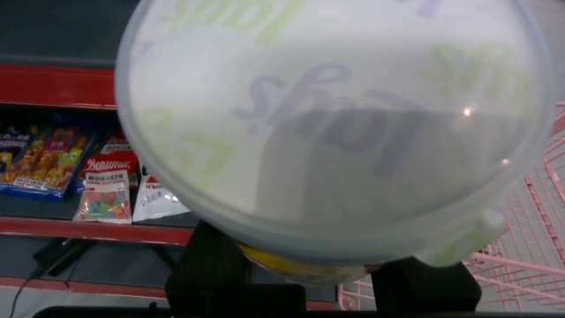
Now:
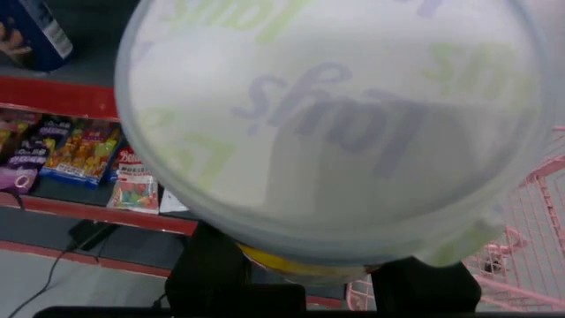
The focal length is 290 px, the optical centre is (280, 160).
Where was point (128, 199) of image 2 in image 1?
[97, 209]
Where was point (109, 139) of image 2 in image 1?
[73, 148]
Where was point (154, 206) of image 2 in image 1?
[126, 215]
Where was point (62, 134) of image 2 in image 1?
[20, 147]
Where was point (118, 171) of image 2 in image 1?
[85, 181]
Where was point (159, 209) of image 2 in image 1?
[132, 218]
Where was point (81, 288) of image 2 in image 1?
out of view
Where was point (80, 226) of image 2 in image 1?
[46, 250]
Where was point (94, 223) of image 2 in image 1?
[63, 244]
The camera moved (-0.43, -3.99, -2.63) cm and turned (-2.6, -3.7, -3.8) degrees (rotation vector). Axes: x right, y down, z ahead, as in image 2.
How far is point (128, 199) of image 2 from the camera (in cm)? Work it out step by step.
In image 1: (97, 209)
Lens distortion: small
With the camera's turn undone = (97, 209) rotated by (2.6, 3.7, 3.8) degrees = (121, 183)
Disparity in y = 183 - 199 = -16 px
Pixels from centre = 183 - 160 = 23 px
Depth = (focal length * move down - pixels from centre * move ahead) / disparity = (290 * (-3.99) - 23 * (-2.63)) / (-16) = (-1157.1 - (-60.49)) / (-16) = -1096.61 / (-16) = 68.5 cm
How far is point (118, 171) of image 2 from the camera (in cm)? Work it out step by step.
In image 1: (85, 181)
Lens distortion: small
With the camera's turn undone = (85, 181) rotated by (2.6, 3.7, 3.8) degrees = (111, 155)
Disparity in y = 155 - 171 = -16 px
Pixels from centre = 155 - 160 = -5 px
Depth = (focal length * move down - pixels from centre * move ahead) / disparity = (290 * (-3.99) - (-5) * (-2.63)) / (-16) = (-1157.1 - 13.15) / (-16) = -1170.25 / (-16) = 73.1 cm
